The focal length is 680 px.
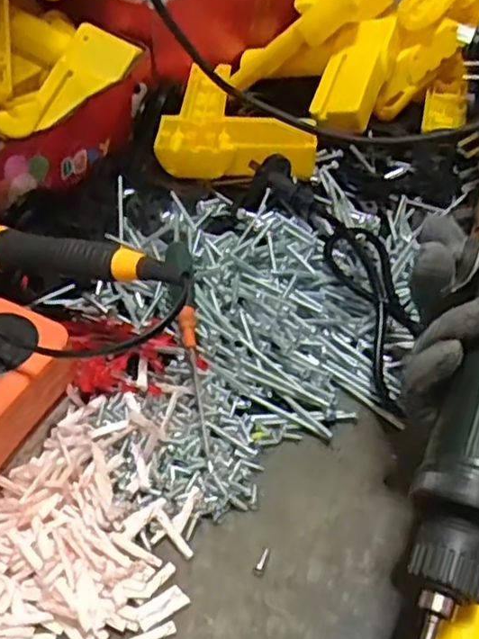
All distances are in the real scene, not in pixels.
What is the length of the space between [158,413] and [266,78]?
371 millimetres

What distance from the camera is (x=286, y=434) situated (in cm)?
37.8

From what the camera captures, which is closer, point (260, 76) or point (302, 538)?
point (302, 538)

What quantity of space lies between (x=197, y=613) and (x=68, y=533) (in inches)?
2.75

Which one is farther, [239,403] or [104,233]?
[104,233]

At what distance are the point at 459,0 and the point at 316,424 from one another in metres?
0.428

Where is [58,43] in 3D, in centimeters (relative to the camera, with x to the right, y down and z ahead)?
(-13.6, -20.8, 51.7)

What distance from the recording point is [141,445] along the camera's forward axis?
353 mm

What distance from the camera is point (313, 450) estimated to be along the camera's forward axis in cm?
37.4

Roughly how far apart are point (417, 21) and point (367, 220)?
0.196m

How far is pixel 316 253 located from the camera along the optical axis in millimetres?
447

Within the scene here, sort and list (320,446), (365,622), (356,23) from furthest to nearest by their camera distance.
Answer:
(356,23)
(320,446)
(365,622)

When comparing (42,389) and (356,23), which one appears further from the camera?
(356,23)

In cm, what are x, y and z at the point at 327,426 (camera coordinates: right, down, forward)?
(4.9, 6.0, 38.3)

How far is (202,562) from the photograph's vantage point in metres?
0.323

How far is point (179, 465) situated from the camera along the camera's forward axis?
354 mm

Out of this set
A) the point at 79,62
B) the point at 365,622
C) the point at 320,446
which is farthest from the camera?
the point at 79,62

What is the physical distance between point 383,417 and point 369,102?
1.072 feet

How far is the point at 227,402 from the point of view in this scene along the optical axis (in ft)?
1.269

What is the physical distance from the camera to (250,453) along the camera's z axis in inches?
14.31

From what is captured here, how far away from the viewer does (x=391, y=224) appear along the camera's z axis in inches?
19.44

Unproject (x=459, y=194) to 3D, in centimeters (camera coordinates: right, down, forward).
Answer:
(15.9, -9.0, 50.9)

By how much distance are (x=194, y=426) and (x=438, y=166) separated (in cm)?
31.4
